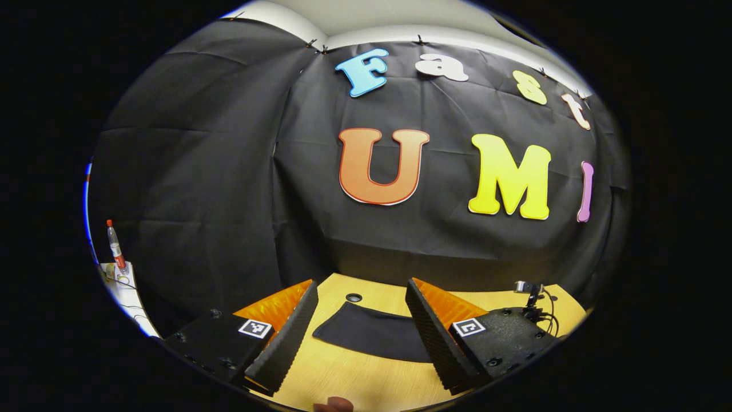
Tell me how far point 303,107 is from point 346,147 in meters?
0.334

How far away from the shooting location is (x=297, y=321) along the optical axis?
0.084m

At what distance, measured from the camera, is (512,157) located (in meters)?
0.450

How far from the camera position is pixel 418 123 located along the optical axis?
0.583 metres

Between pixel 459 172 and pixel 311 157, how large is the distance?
548mm

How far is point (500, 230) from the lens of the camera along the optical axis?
0.480 meters

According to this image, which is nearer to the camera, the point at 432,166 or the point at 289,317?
the point at 289,317

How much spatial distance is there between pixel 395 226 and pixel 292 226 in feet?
1.388

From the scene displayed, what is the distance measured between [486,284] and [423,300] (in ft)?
2.114

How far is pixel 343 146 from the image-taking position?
0.667 m

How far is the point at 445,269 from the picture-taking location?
1.814 feet

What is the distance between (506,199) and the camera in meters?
0.465

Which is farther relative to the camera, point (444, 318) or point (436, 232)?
point (436, 232)

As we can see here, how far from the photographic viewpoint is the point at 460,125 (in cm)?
52.7

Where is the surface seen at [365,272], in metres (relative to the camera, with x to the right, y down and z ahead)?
(0.002, 0.271, 0.660)

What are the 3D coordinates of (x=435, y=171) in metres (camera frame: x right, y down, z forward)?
(0.234, -0.141, 0.562)

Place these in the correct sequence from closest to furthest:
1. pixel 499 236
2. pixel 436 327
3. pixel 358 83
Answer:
pixel 436 327
pixel 499 236
pixel 358 83

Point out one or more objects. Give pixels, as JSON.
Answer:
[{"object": "bottle", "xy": [114, 246]}, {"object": "table", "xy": [343, 377]}]
